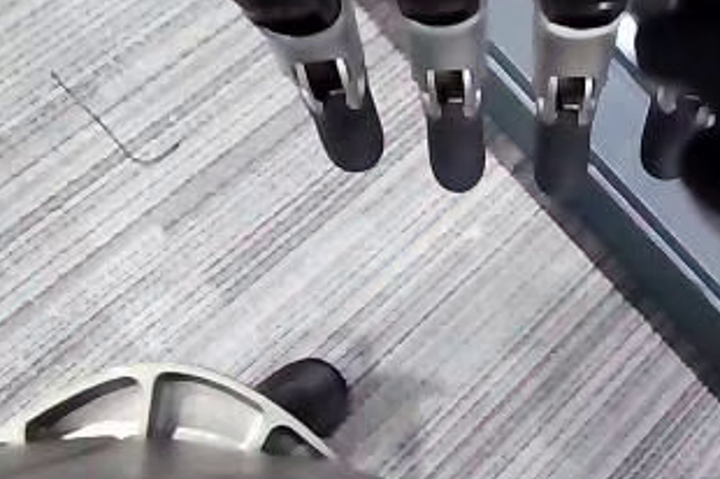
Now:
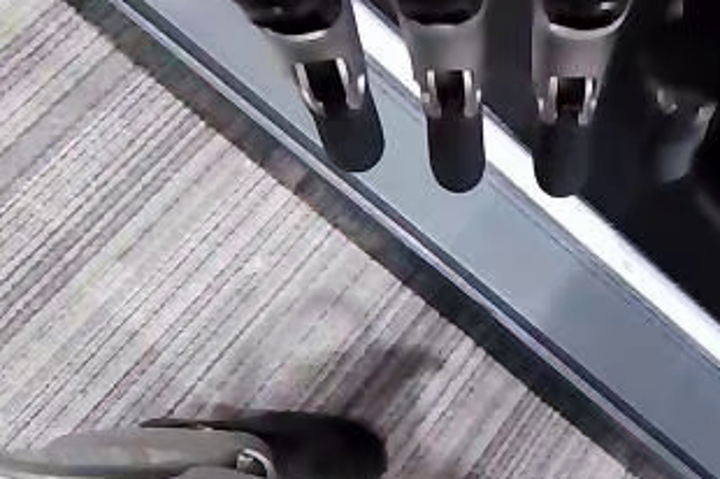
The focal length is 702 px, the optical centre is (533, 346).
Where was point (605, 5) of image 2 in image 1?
on the gripper
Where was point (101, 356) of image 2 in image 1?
[340, 294]
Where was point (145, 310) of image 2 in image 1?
[379, 259]
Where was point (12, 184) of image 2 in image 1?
[287, 137]
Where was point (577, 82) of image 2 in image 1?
on the gripper
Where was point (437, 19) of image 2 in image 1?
on the gripper
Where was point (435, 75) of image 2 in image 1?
on the gripper
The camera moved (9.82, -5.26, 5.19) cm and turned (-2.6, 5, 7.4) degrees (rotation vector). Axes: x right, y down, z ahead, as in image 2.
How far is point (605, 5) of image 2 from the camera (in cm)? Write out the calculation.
Match in image 1: it moves with the camera, so can't triangulate
Estimated depth ≈ 12.3 cm
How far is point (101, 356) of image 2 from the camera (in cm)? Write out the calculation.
Match in image 1: (340, 294)
Lens distortion: small
Without the rotation = (340, 294) rotated by (2.6, -5, -7.4) degrees = (264, 290)
Shift in x = 264 - 101 = 163 px
Pixels from centre = 264 - 533 = -269 px
Depth = (focal length × move right - pixels from centre × move ahead) / shift = (702 × 9.82 - (-269) × 5.19) / 163 = (6893.64 - (-1396.11)) / 163 = 8289.75 / 163 = 50.9 cm
